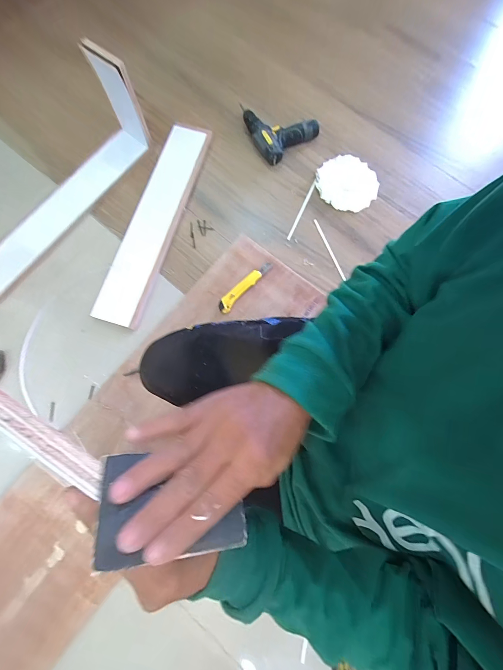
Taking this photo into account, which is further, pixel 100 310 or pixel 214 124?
pixel 214 124

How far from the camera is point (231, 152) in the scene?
897mm

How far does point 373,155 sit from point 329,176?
6.17 inches

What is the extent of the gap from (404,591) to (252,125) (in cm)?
104.6

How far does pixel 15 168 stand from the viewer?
0.882 m

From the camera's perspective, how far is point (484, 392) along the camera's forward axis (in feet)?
0.689

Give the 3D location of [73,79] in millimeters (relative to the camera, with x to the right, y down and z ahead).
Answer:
(-564, -810, 944)

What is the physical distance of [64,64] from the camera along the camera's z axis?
0.953 meters

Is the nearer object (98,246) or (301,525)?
(301,525)

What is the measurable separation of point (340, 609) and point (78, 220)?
0.972 meters

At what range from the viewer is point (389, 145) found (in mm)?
910

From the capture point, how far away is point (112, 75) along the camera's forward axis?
2.290 ft

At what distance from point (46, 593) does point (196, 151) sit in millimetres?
1179

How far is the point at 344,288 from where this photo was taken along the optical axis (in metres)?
0.329

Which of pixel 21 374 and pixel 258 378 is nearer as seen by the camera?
pixel 258 378

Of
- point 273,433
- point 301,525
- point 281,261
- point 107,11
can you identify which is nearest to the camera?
point 273,433

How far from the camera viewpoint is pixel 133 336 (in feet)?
2.581

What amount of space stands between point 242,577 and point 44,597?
72.6 centimetres

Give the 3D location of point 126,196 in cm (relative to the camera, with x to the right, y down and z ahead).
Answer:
(-36.8, -40.9, 87.8)

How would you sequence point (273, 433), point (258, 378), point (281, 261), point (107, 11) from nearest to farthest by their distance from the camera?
point (273, 433) < point (258, 378) < point (281, 261) < point (107, 11)

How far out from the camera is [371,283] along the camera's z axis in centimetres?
31.7

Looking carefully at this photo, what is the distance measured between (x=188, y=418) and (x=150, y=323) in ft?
1.999

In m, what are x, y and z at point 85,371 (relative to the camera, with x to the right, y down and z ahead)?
(-0.429, 0.094, 0.768)
